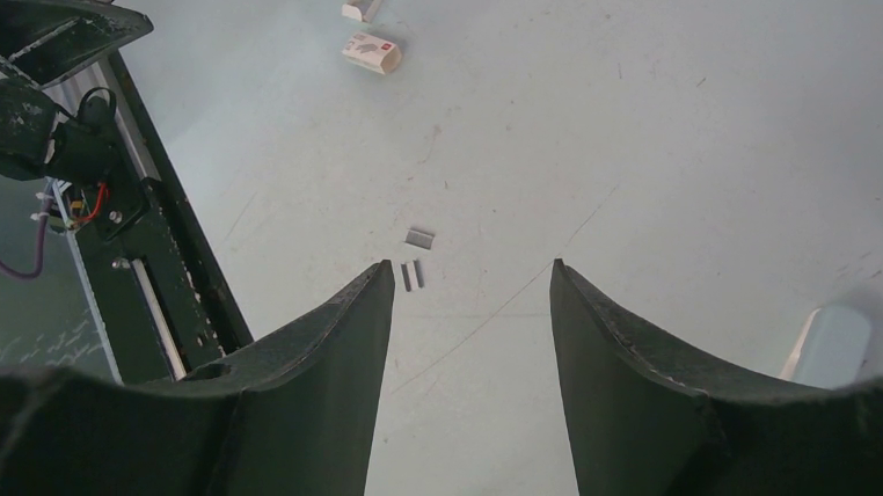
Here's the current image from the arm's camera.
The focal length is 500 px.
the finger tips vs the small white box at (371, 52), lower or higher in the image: Lower.
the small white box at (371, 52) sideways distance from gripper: Left by 101 millimetres.
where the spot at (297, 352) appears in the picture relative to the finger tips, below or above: Below.
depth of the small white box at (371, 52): 496 millimetres.
